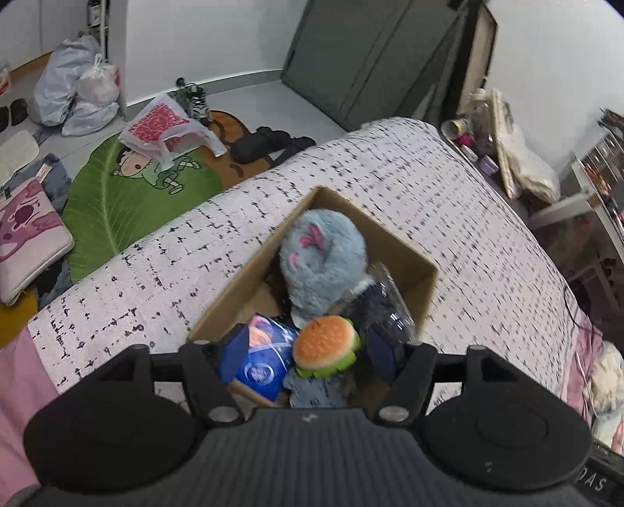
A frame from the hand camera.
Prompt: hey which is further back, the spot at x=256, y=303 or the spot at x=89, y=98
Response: spot at x=89, y=98

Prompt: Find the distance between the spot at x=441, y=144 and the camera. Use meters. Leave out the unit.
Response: 0.625

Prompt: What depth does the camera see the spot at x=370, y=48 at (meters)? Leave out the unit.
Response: 1.055

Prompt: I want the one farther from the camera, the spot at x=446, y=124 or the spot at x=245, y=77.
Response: spot at x=245, y=77

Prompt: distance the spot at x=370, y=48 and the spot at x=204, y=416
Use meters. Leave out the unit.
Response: 1.452

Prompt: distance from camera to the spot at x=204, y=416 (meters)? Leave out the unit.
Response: 0.058

